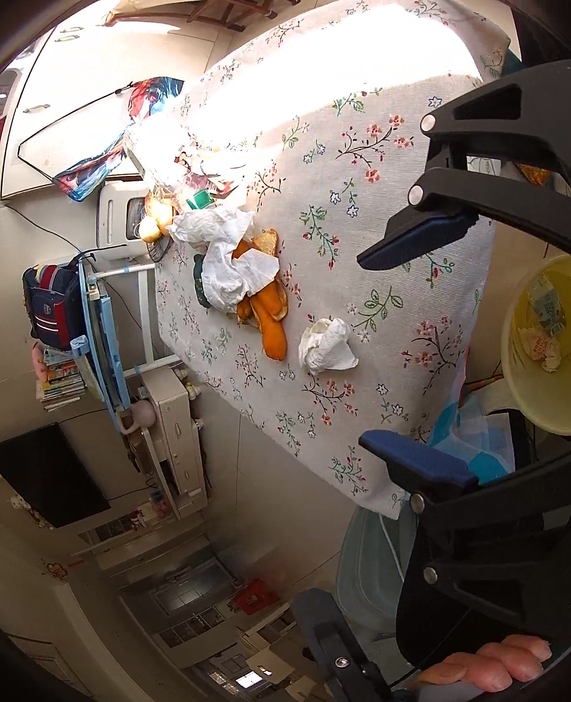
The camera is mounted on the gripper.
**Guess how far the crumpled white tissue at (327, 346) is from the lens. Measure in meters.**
0.186 m

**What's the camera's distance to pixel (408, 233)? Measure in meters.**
0.076 m

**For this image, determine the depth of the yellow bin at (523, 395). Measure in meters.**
0.246 m

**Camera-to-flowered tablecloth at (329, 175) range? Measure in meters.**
0.167 m

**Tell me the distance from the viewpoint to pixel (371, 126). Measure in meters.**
0.128 m

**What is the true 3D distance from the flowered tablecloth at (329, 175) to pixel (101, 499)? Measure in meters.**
2.748 m

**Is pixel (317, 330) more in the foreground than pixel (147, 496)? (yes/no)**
yes

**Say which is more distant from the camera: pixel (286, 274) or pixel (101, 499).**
pixel (101, 499)

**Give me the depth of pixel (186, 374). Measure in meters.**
1.623 m

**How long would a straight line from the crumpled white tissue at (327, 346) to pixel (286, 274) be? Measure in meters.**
0.081 m

